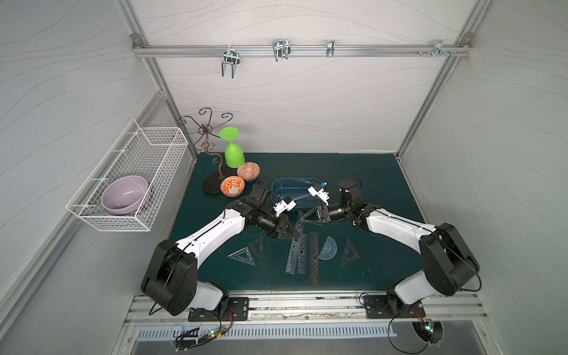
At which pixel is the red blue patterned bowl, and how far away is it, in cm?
(250, 171), 114.5 cm
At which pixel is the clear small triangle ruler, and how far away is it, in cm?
(243, 254), 87.7 cm
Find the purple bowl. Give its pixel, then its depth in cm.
(123, 196), 62.3 cm
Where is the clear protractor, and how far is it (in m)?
(330, 248), 0.890 m
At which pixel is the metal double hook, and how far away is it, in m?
(231, 56), 0.795 m
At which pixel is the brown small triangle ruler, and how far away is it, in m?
(351, 254), 0.878 m
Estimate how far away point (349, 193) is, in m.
0.691
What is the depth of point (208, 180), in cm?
110.0
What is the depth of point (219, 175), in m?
1.095
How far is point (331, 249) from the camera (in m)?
0.888
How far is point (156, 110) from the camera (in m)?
0.870
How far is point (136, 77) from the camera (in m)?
0.793
